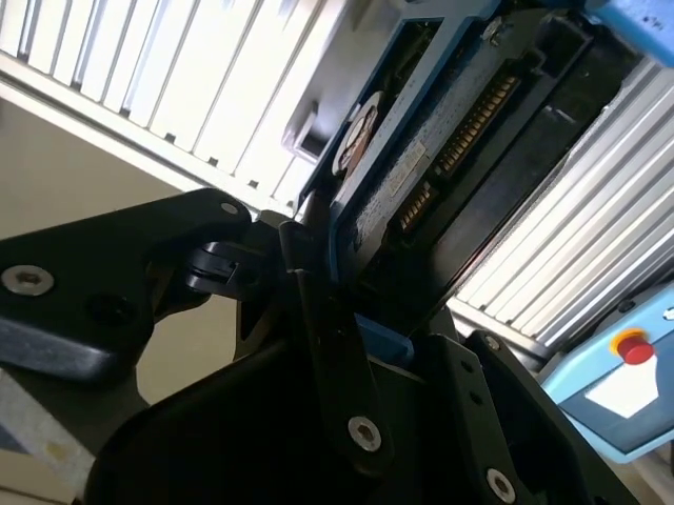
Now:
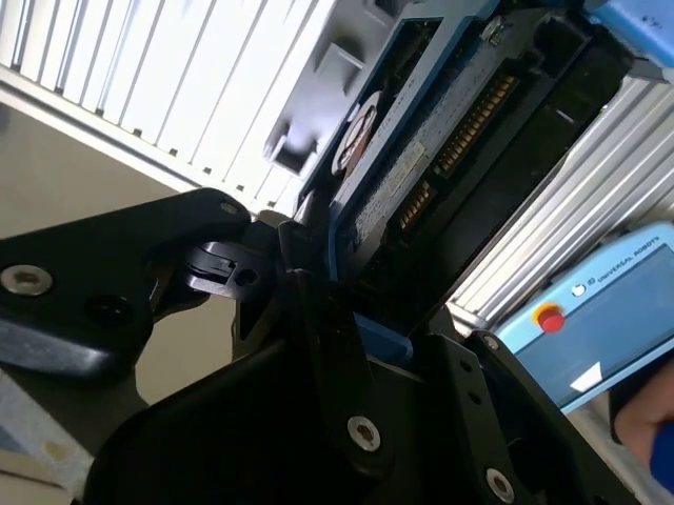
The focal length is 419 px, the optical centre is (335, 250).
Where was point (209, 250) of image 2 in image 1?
moved
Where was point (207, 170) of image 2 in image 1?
[213, 162]
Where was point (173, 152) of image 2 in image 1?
[170, 137]
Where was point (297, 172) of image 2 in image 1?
hidden
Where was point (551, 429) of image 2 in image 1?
on the gripper
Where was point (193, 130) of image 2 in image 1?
[195, 112]
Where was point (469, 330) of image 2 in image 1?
[524, 358]
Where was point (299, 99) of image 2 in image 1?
[330, 72]
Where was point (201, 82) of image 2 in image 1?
[206, 49]
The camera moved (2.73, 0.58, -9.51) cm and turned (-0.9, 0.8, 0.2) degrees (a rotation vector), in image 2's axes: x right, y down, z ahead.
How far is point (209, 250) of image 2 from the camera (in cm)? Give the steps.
Same point in image 1: it moved, so can't triangulate
Depth ≈ 10.3 cm
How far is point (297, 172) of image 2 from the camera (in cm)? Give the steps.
Same point in image 1: hidden, so can't triangulate
Depth ≈ 45.6 cm
